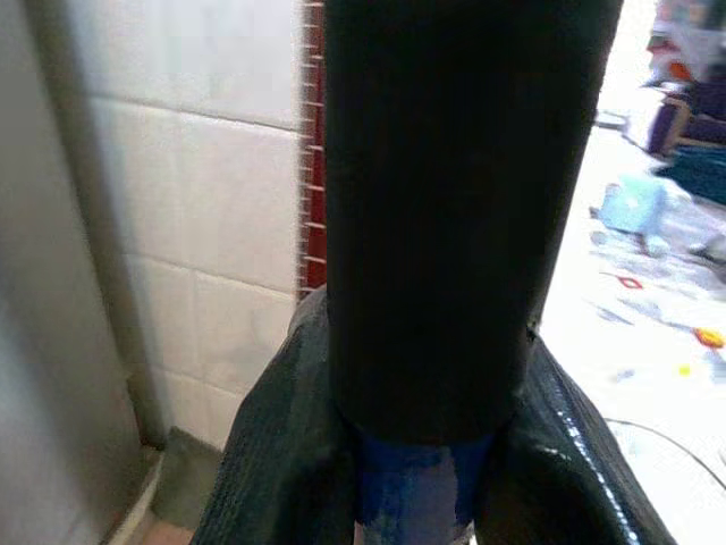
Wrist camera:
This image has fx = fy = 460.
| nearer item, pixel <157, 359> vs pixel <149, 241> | pixel <149, 241> |
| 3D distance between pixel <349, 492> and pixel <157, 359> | 31.4 inches |
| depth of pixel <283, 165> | 20.4 inches |
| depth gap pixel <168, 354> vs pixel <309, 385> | 27.3 inches |
